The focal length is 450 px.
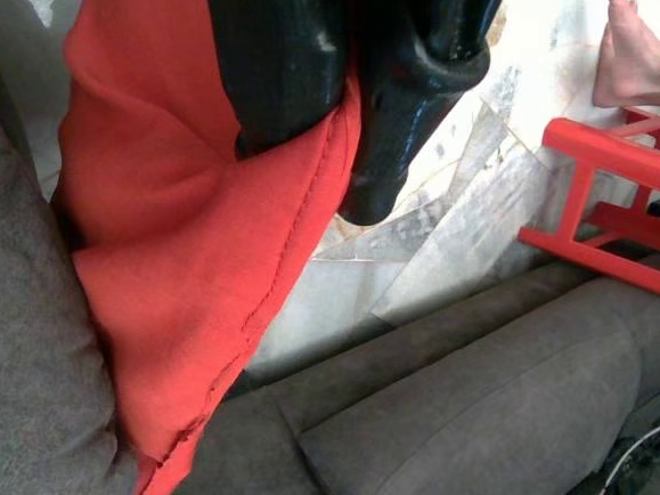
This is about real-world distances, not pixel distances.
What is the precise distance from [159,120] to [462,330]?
0.944m

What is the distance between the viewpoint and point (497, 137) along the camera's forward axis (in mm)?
1013

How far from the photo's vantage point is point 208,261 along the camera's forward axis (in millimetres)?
82

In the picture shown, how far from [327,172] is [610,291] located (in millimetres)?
1157

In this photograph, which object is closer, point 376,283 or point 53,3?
point 53,3

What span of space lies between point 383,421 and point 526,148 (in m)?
0.724

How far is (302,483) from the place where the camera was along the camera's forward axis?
71.8 cm

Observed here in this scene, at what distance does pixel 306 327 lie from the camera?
0.987 metres

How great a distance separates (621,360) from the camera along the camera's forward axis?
91.7cm

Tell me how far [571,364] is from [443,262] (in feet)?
1.179

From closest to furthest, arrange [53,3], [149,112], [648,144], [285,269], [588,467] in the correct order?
[285,269] → [149,112] → [53,3] → [588,467] → [648,144]

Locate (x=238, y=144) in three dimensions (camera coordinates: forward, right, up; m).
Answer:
(0.067, -0.014, 0.015)

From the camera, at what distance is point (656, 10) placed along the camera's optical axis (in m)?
1.085

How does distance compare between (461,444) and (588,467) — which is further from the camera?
(588,467)

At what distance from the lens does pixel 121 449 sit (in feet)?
0.668

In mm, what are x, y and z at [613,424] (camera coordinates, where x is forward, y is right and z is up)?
(918, 570, -356)

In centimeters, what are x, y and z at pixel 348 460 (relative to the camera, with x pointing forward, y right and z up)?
(72.1, 2.9, -33.7)

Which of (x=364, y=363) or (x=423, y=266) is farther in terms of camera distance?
(x=423, y=266)

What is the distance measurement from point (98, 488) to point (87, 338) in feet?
0.201

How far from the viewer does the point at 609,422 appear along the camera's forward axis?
2.955 feet

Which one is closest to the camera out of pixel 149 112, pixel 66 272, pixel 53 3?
pixel 149 112

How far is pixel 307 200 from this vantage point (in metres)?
0.066

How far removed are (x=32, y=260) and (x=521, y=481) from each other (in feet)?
2.845
